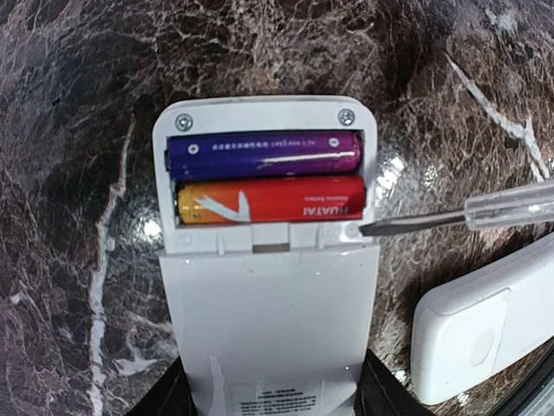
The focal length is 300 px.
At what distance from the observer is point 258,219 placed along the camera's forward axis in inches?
2.64

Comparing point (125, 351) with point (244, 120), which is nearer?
point (244, 120)

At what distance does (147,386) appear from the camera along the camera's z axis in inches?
3.83

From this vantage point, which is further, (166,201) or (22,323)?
(22,323)

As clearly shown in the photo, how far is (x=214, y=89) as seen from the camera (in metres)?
0.07

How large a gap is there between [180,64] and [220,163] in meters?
0.03

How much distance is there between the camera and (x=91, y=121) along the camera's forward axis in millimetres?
72

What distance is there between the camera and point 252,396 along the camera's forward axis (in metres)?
0.08

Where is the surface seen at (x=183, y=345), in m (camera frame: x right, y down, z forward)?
(-0.023, 0.037, 0.073)

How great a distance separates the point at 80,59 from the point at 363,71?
82 millimetres

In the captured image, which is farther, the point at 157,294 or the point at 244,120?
the point at 157,294

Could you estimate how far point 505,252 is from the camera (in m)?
0.09

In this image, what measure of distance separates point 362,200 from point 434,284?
0.177 feet

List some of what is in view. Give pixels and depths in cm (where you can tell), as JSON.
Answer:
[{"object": "remote control", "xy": [267, 312], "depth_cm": 7.2}, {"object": "screwdriver", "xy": [486, 212]}, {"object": "batteries", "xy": [267, 200], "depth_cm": 6.6}]

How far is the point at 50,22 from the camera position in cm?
6.3

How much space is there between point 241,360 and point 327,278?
0.03m

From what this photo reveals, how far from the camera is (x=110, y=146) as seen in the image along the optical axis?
0.07m

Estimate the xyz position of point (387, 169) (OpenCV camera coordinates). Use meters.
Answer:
(0.034, -0.011, 0.081)
